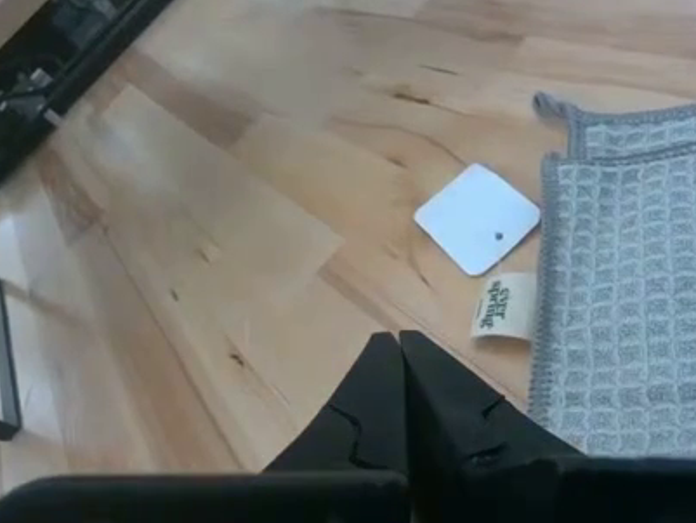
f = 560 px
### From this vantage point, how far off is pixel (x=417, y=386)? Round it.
About 8 centimeters

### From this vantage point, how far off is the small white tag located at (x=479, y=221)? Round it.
About 22 centimeters

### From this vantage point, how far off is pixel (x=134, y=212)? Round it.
About 40 centimeters

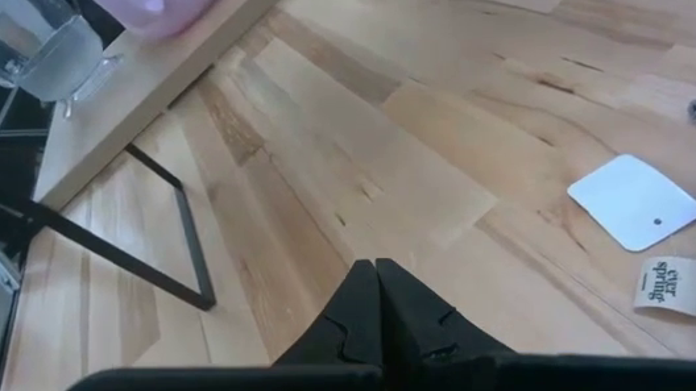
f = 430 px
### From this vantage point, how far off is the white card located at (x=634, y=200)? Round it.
About 21 centimeters

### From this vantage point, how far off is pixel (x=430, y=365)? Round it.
About 6 centimeters

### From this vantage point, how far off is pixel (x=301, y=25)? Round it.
About 54 centimeters

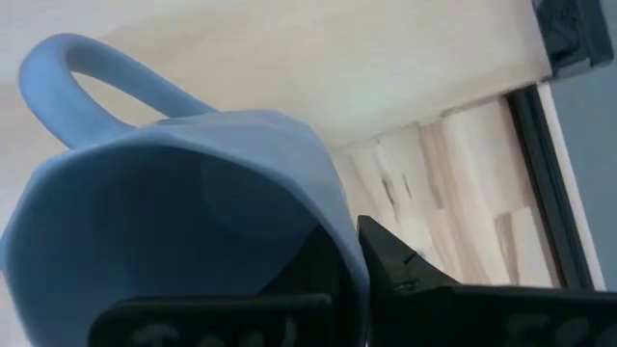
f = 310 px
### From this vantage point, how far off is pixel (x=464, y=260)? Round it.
About 34 centimeters

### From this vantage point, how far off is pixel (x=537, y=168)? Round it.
About 32 centimeters

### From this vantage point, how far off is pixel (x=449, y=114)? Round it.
About 33 centimeters

